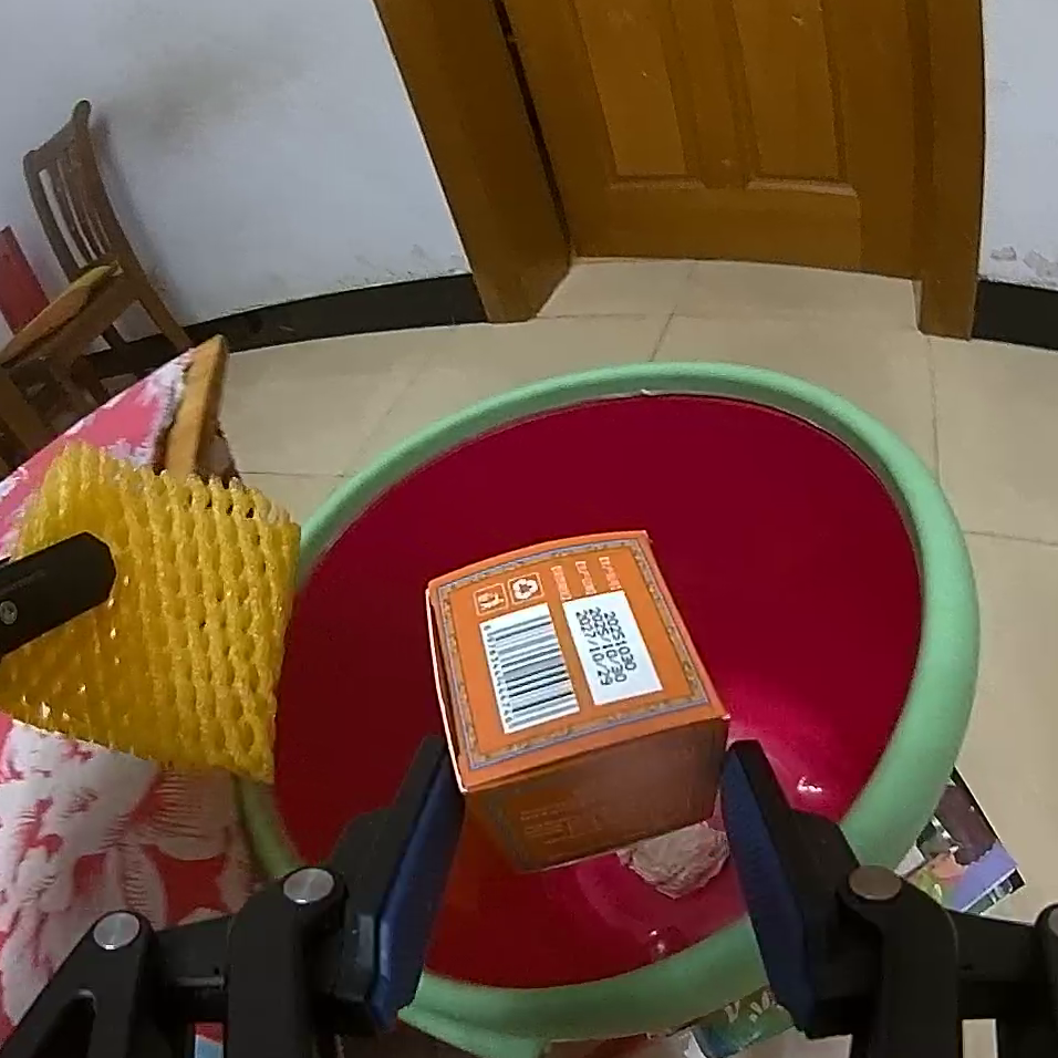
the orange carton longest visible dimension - 2.3 inches
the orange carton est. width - 1.6 inches
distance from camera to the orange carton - 4.1 inches
